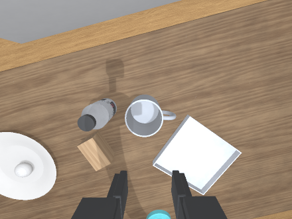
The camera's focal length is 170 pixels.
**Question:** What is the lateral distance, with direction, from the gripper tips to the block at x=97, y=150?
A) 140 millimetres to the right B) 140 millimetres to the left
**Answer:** B)

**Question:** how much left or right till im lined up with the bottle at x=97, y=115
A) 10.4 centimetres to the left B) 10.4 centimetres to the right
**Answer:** A)

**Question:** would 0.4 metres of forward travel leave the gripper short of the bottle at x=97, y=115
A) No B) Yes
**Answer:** A)

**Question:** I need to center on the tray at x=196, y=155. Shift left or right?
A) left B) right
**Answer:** B)

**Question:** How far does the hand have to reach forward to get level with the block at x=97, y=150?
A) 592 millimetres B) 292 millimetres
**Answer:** B)

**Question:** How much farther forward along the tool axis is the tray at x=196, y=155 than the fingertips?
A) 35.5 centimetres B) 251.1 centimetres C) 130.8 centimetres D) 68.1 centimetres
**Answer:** A)

